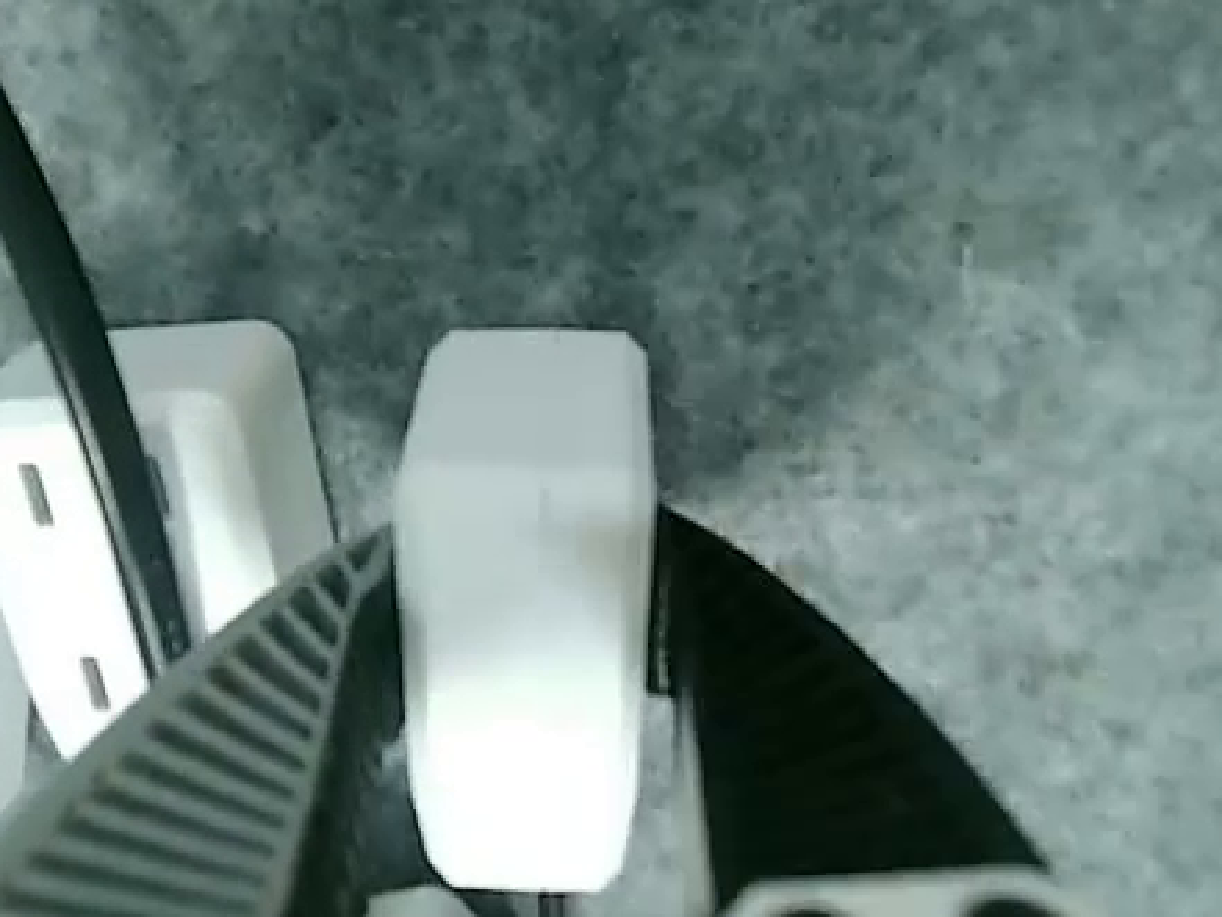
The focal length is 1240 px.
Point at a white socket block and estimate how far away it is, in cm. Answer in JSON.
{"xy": [475, 558], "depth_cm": 10.7}
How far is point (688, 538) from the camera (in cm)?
11.8
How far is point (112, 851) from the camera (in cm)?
8.2
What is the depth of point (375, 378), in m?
0.14
